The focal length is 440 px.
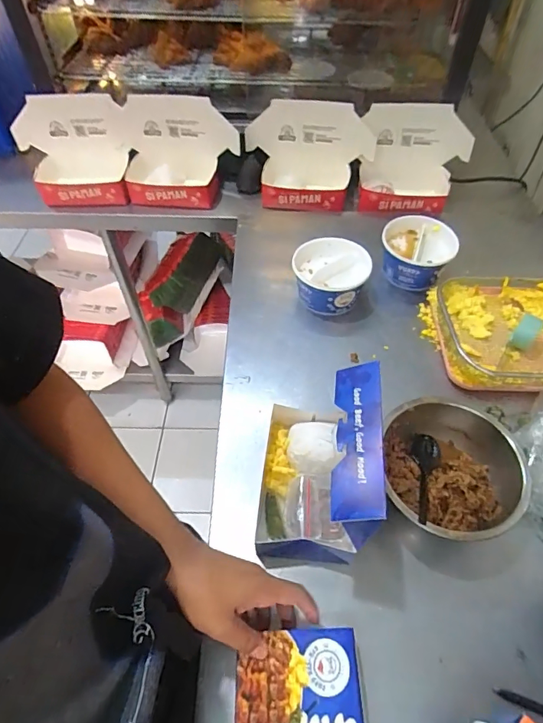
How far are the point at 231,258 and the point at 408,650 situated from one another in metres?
1.264

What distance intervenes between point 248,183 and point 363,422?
0.741 metres

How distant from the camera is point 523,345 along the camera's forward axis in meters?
0.648

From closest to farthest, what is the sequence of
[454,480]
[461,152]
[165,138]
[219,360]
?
[454,480] < [461,152] < [165,138] < [219,360]

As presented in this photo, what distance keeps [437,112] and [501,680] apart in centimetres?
91.9

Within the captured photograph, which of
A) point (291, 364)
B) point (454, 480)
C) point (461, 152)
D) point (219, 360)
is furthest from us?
point (219, 360)

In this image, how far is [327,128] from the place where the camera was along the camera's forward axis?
91.0 cm

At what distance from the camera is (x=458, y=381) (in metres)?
0.629

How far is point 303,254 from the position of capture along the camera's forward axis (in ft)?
2.412

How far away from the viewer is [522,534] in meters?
0.510

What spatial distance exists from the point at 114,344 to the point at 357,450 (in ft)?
3.896

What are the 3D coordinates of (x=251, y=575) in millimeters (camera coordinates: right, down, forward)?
(-17, 191, 392)

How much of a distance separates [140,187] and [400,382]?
0.682 metres

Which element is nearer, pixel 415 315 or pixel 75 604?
pixel 75 604

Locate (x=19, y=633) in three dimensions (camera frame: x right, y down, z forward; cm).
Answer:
(-12.6, 13.7, 22.4)

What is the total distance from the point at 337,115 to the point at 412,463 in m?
0.722

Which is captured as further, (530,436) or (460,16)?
(460,16)

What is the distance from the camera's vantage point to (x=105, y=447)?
1.251 ft

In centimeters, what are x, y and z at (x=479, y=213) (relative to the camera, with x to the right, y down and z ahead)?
(44.2, -31.5, 91.4)

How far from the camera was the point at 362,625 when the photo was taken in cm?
45.8

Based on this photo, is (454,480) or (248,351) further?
(248,351)

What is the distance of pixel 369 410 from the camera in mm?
437

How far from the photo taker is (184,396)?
1.578m
